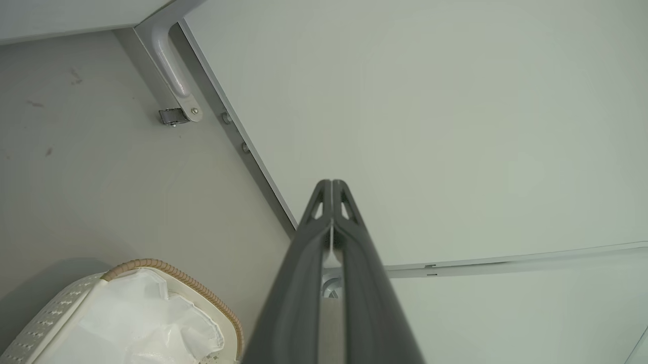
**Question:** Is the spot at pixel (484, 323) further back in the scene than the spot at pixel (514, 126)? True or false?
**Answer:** true

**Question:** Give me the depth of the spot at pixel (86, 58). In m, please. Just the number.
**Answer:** 0.424

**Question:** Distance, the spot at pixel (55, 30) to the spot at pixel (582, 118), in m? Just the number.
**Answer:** 0.931

